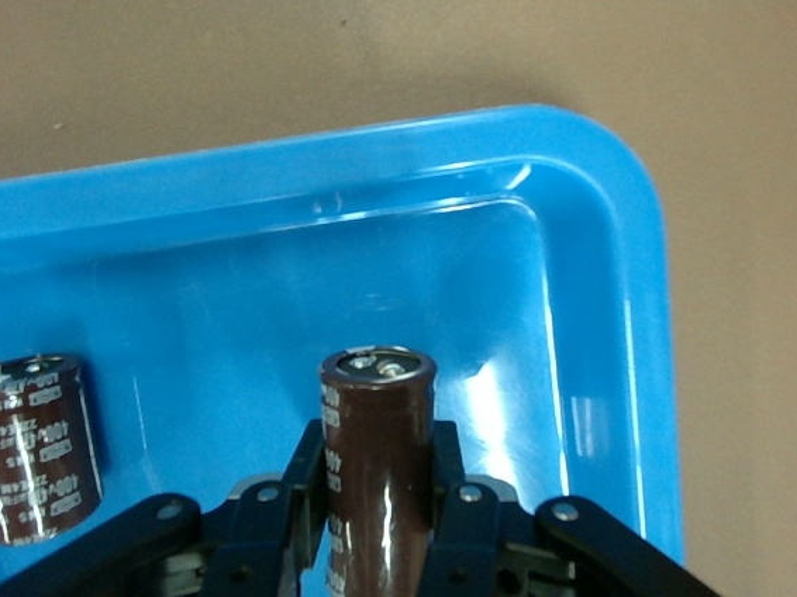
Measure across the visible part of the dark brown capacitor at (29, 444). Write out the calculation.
True size ≈ 5.2 cm
Edges: (16, 359), (44, 538)
Size in pixels = √((44 - 16)² + (538 - 359)²) = 181 px
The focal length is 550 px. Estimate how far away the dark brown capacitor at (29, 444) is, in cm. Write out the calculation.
Distance = focal length × true size / size in pixels = 550 × 5.2 / 181 = 15.8 cm
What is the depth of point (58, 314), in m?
0.168
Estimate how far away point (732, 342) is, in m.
0.181
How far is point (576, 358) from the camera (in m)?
0.168
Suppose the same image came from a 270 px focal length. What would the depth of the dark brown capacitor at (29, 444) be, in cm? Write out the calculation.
Distance = focal length × true size / size in pixels = 270 × 5.2 / 181 = 7.8 cm
